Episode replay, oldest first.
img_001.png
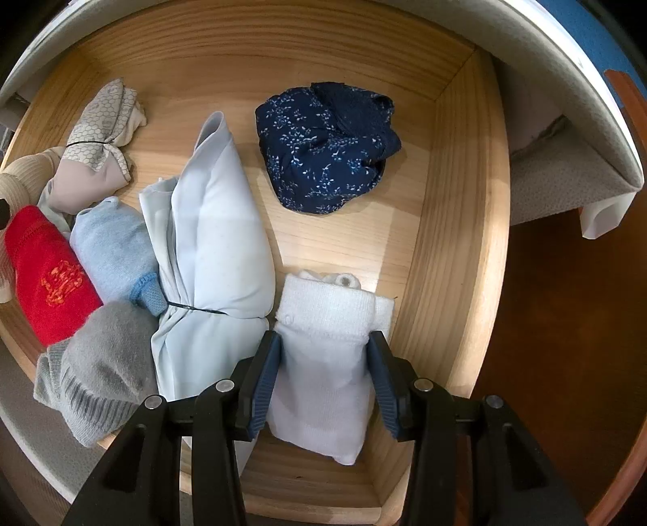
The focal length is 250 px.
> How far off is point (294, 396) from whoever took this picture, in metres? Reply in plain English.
Close to 0.110 m.
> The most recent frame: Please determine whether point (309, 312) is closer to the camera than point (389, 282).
Yes
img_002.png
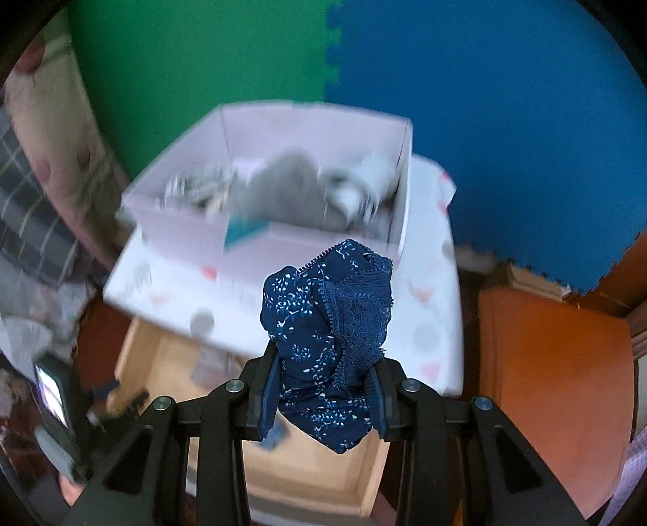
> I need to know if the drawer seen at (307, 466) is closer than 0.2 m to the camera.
No
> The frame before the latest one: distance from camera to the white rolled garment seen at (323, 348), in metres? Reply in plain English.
Estimated at 0.104 m.
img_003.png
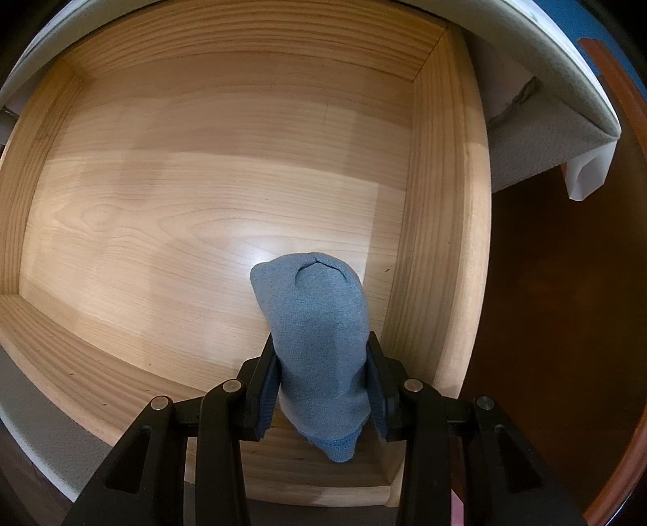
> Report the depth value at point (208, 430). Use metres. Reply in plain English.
Maybe 0.050 m.
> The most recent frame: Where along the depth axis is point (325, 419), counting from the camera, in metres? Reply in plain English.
Its depth is about 0.090 m.
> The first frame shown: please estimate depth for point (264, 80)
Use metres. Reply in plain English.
The camera is 0.146 m from point (264, 80).
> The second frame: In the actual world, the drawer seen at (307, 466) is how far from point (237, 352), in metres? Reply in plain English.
Straight line: 0.208 m.
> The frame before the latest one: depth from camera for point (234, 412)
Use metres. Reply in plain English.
Approximately 0.064 m.
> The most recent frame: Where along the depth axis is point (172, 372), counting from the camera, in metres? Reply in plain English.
Roughly 0.123 m from the viewpoint.
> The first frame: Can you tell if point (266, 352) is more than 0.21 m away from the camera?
No
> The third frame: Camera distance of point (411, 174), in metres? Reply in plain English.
Estimated at 0.130 m.
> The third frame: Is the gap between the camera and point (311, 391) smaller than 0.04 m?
No
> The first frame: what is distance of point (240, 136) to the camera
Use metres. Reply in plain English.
It's about 0.143 m away.
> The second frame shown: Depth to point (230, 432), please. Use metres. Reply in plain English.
About 0.052 m from the camera.
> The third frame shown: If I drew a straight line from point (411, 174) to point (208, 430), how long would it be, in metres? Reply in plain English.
The distance is about 0.150 m.
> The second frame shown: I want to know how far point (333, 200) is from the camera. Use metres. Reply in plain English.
Somewhere near 0.210 m.
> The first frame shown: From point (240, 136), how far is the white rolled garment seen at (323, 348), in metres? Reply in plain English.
Looks like 0.143 m.
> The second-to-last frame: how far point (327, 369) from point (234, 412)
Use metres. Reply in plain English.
Approximately 0.037 m.
